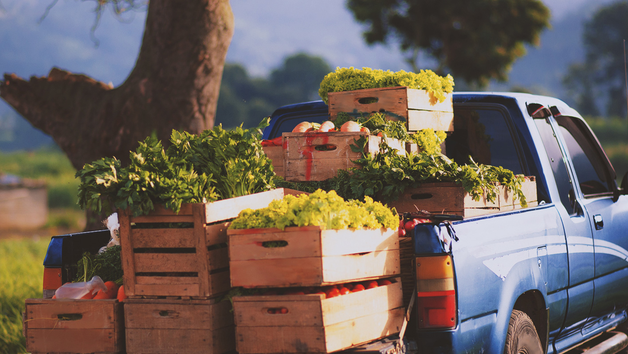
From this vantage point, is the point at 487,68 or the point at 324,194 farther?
the point at 487,68

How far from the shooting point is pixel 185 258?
3.51 meters

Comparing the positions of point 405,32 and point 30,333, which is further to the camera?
point 405,32

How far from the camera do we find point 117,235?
4195 mm

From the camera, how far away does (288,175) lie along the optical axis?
4725mm

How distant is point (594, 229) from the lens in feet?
17.1

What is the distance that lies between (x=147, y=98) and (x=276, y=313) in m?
4.83

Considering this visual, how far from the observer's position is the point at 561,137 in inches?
213

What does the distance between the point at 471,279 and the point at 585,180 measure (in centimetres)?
267

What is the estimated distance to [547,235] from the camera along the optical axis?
4.49m

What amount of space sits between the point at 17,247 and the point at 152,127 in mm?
11328

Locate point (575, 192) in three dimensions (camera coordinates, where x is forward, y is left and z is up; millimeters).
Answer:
(5205, -1716, -103)

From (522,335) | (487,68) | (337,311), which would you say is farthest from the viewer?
(487,68)

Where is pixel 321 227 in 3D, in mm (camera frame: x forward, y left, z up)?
(3275, -32, -211)

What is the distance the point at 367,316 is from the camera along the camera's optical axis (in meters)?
3.40

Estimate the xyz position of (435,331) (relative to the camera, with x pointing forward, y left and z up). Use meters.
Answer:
(3.45, -0.53, -0.68)

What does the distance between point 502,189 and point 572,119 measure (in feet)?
5.40

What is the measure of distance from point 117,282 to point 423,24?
111 feet

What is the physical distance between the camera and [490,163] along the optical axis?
510 cm

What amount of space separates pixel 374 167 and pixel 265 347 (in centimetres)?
146

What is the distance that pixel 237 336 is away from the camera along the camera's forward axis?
11.2 ft

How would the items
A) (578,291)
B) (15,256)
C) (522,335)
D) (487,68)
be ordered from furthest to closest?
1. (487,68)
2. (15,256)
3. (578,291)
4. (522,335)

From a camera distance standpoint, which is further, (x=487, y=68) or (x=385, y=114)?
(x=487, y=68)
